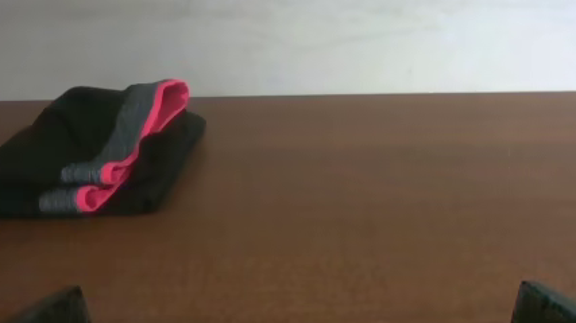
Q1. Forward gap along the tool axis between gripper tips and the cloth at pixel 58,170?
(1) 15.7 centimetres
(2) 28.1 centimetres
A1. (2) 28.1 centimetres

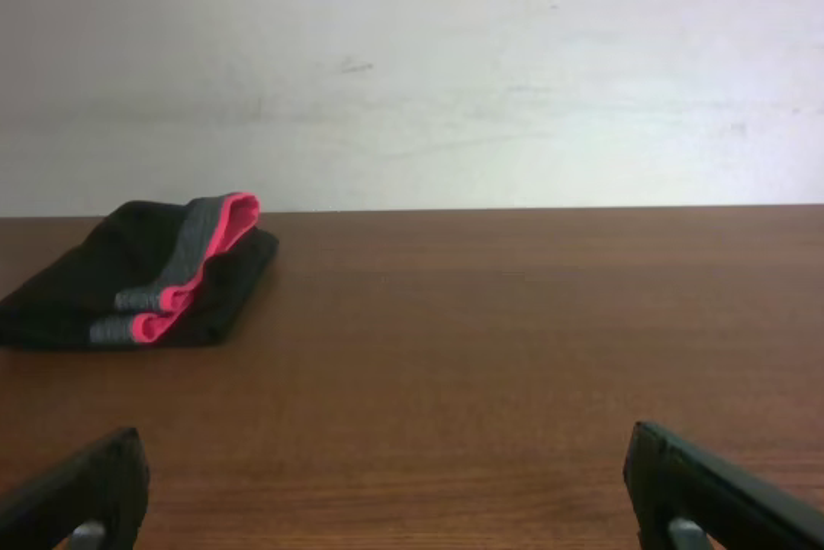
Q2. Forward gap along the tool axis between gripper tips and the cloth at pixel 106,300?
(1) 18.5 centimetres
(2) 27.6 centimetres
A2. (2) 27.6 centimetres

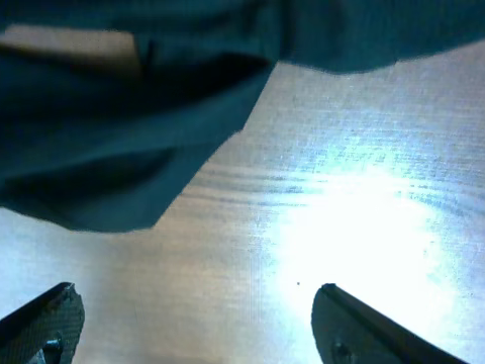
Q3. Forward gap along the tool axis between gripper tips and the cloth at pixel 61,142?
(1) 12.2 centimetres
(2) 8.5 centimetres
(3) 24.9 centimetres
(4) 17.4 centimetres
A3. (1) 12.2 centimetres

